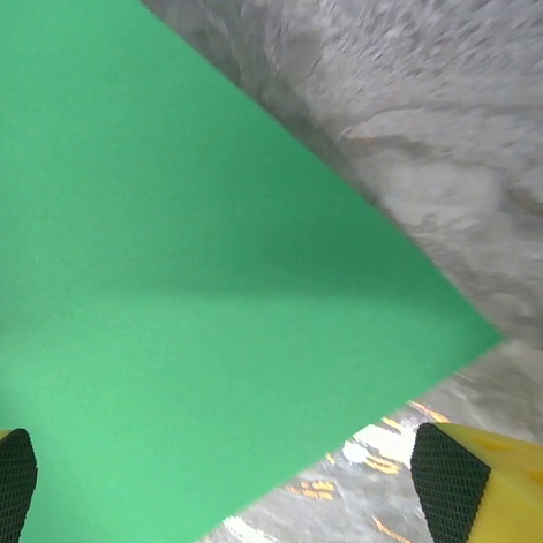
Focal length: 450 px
Does the sheet at (136, 265) lie closer than 0.024 m to the tips of the claw? Write 1 for yes and 0 for no.
=> 0
